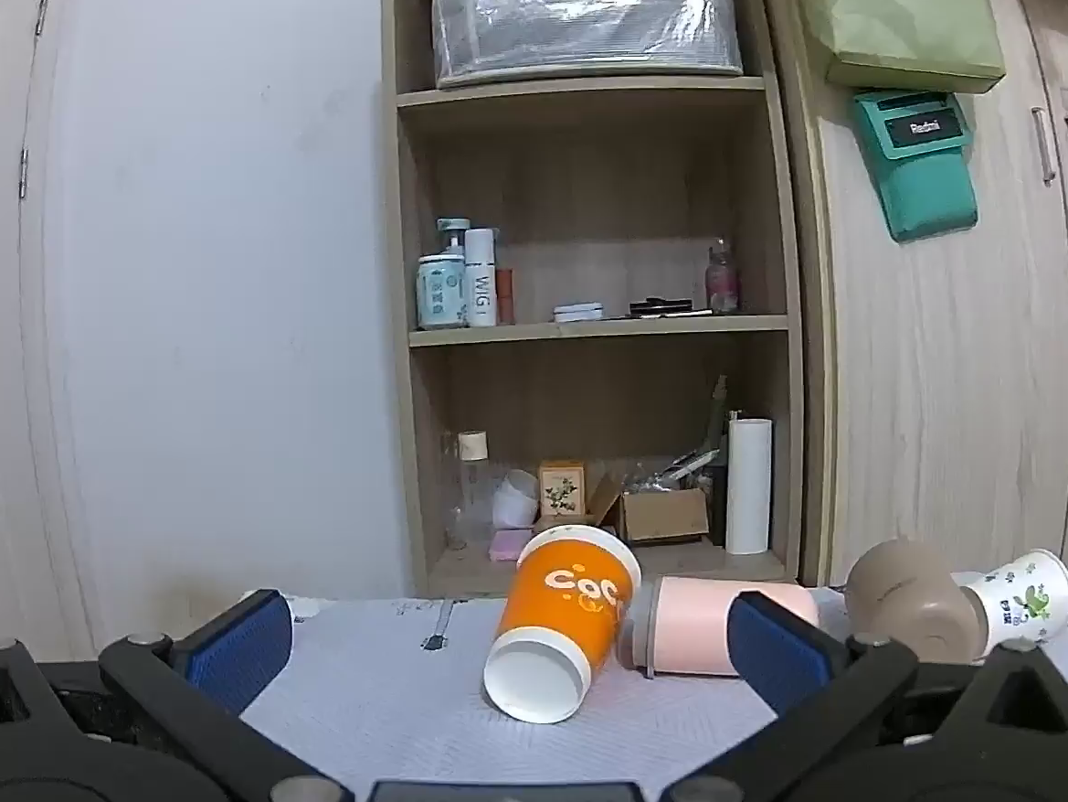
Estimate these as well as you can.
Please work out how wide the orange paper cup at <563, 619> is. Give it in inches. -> 2.9 inches
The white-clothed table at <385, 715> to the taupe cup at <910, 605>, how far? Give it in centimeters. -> 32.0 centimeters
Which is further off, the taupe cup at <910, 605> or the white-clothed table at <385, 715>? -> the white-clothed table
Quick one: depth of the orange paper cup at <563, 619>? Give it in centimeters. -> 38.4 centimeters
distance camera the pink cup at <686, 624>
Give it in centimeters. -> 40.1 centimeters
